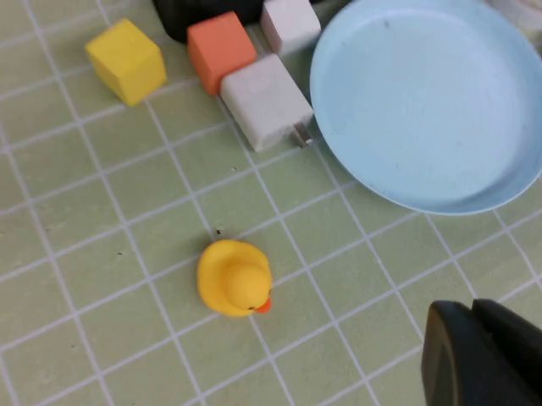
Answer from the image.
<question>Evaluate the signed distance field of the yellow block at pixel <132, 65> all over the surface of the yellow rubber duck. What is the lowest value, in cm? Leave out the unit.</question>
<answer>11.8</answer>
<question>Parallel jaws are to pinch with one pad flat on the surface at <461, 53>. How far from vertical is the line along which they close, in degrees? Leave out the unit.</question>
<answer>1</answer>
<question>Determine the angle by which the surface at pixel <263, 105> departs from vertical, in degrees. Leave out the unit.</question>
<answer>88</answer>
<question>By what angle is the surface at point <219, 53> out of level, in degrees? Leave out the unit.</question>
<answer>7</answer>
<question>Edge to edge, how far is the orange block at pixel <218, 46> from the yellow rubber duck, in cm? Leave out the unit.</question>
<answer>11.1</answer>
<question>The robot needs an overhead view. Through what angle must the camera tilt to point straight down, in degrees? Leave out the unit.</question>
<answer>20</answer>
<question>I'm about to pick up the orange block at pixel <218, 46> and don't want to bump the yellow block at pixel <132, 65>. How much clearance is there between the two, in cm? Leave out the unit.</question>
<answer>1.9</answer>
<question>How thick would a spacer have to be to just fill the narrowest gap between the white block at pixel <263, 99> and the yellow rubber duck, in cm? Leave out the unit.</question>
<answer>7.0</answer>
